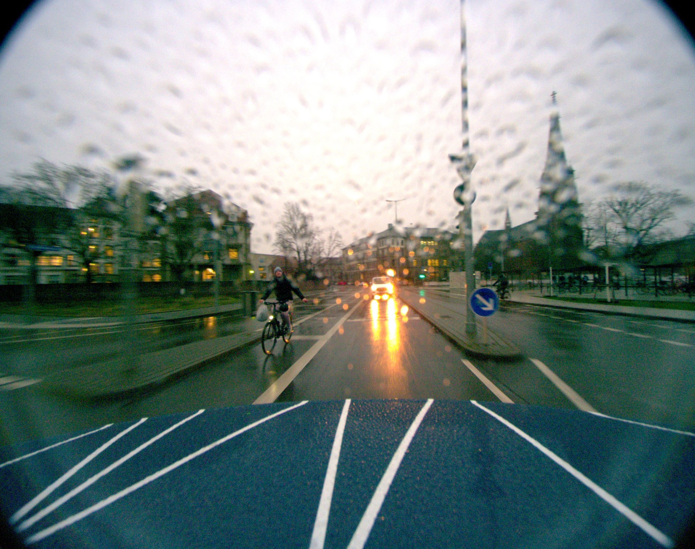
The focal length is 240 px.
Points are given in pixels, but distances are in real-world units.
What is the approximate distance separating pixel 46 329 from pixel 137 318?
3142mm

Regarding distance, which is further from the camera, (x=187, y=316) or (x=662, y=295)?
(x=662, y=295)

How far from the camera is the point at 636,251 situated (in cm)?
5300

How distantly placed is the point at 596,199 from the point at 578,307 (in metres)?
66.3

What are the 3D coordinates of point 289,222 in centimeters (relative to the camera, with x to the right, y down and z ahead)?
(-1411, -1295, 5768)

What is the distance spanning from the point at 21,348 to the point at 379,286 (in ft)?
67.5

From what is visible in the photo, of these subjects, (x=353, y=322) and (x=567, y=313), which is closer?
(x=353, y=322)

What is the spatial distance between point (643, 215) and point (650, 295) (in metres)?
45.7

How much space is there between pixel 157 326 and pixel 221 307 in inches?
264

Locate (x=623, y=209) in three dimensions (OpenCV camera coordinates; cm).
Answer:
(5346, -1314, 4758)

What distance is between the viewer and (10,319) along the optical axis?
12624 mm

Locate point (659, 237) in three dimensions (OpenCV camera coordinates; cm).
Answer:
(6082, -776, 4784)

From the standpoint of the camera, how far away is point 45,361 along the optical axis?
19.0 ft

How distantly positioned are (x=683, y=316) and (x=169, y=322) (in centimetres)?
2177

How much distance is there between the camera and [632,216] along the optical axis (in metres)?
49.6

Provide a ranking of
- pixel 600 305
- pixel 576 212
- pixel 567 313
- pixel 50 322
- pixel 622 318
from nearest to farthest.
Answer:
1. pixel 622 318
2. pixel 567 313
3. pixel 50 322
4. pixel 600 305
5. pixel 576 212

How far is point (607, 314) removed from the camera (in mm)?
10040

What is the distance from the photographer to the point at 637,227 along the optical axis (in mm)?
47067

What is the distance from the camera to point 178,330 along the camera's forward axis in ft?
31.7

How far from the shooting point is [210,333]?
894 centimetres

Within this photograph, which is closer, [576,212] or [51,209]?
[51,209]

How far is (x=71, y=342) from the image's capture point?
791 cm

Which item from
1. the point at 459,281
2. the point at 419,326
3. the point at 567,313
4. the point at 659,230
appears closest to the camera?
the point at 419,326
